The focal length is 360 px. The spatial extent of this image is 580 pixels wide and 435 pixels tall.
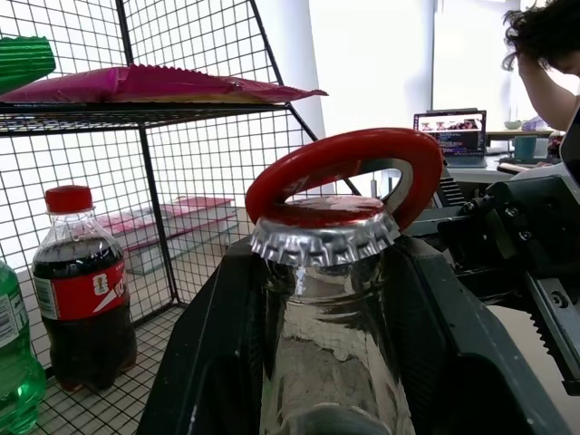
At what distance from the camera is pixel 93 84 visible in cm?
14.0

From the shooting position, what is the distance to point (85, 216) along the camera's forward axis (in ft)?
0.86

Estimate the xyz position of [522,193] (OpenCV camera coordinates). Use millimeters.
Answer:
(96, -10, 145)

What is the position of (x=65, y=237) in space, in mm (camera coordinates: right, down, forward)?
(-163, 14, 255)

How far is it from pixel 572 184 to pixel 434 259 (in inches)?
4.61

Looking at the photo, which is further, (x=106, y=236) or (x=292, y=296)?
(x=106, y=236)

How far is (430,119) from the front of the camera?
1604 millimetres

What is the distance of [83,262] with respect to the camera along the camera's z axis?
0.26 meters

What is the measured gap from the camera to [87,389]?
280 millimetres

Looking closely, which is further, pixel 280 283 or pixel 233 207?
pixel 233 207

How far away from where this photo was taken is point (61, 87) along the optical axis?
0.482 ft

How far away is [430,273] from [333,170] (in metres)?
0.03

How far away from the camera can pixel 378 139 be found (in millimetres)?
64

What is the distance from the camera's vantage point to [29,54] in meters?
0.11

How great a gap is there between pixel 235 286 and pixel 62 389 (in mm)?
298

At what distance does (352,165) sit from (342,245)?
0.01 metres

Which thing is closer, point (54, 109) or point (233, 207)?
point (54, 109)

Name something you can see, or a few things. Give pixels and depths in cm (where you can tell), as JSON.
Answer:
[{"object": "red cap", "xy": [317, 213]}, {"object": "red bottle opener", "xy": [349, 163], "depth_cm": 6.6}]
